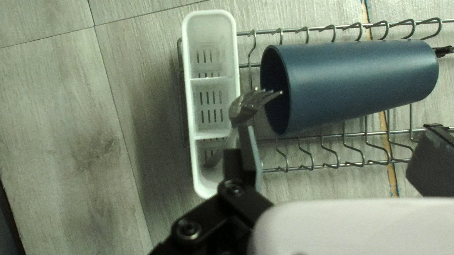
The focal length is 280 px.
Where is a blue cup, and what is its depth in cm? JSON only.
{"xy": [344, 81], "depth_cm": 24.7}
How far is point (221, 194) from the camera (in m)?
0.103
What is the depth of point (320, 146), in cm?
35.1
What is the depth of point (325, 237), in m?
0.070
